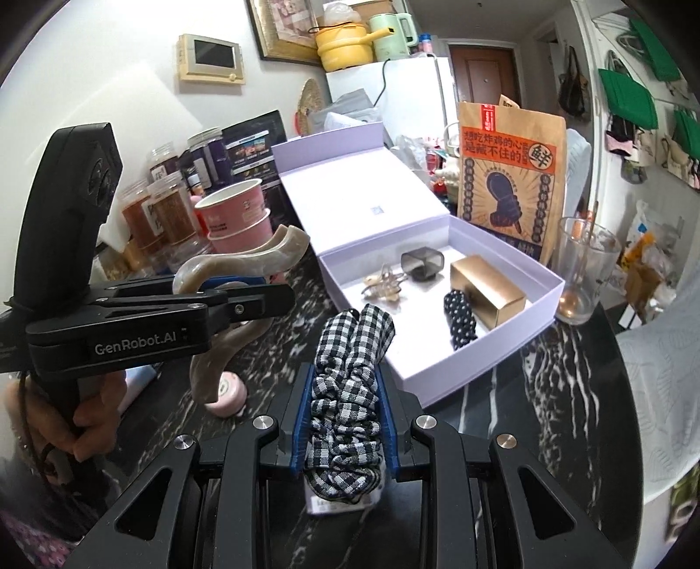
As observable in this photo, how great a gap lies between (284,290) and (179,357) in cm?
7.5

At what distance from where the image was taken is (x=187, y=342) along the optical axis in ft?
0.287

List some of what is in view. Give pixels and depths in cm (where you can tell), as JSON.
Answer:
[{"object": "grey square case", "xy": [423, 262], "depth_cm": 33.4}, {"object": "small clear hair clip", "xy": [385, 285]}, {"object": "round pink tin", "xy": [227, 394], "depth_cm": 24.9}, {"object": "gold case", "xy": [488, 291], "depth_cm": 26.5}, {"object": "black-and-white checked scrunchie", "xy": [350, 385], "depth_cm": 10.2}, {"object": "lilac box", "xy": [450, 377], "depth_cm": 21.2}]

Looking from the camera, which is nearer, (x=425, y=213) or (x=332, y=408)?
(x=332, y=408)

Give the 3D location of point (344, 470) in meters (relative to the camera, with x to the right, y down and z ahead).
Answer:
(0.000, 0.063, 0.084)

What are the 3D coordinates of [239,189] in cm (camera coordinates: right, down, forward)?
(-14.5, -15.0, 32.8)

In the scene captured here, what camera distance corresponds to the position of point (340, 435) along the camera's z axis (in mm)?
92

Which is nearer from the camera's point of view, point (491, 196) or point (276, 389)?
point (276, 389)

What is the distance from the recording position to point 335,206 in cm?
40.0

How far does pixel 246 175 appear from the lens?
17.65 inches

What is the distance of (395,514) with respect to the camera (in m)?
0.154

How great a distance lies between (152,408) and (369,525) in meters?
0.300

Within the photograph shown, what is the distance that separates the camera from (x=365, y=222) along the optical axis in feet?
1.255

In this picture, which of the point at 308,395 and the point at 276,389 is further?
the point at 276,389

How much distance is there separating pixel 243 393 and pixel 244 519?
9.60 inches

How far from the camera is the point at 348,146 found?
466 mm

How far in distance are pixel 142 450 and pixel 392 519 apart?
0.288 metres

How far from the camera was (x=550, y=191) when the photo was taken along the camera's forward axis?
24.7 cm
